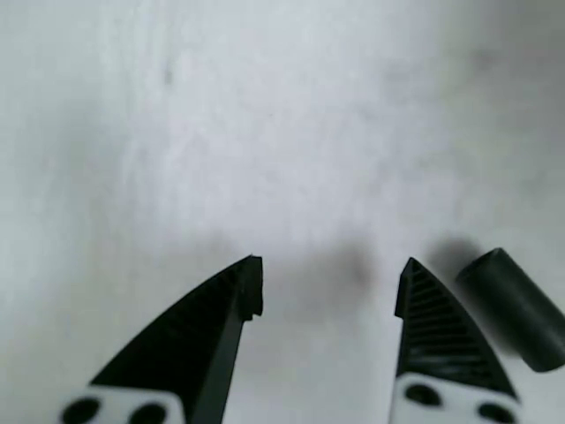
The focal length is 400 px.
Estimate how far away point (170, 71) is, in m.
0.168
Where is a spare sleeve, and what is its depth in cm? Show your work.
Location: (517, 305)
Edge pixels: (499, 329), (542, 292)
Size in the image = sqrt((542 - 499)^2 + (329 - 292)^2) = 57 px
Real size: about 1.7 cm
Depth = focal length * real size / size in the image = 400 * 1.7 / 57 = 11.9 cm
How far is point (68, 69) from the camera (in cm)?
17.6
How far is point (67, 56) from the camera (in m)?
0.177
